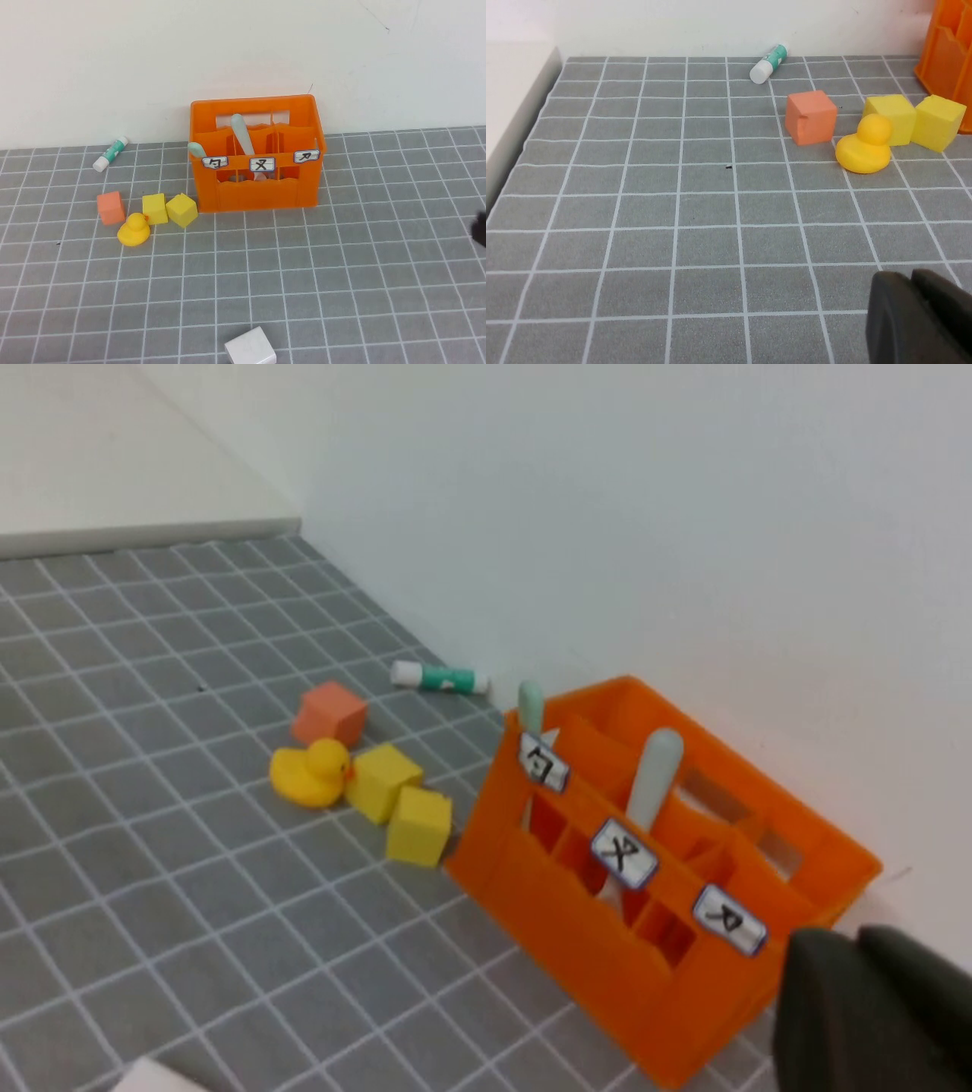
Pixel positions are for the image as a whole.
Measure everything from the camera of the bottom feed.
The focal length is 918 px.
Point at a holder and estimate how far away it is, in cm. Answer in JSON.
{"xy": [607, 948], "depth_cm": 52.2}
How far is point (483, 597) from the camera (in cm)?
77.3
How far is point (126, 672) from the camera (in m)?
0.661
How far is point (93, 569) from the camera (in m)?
0.754
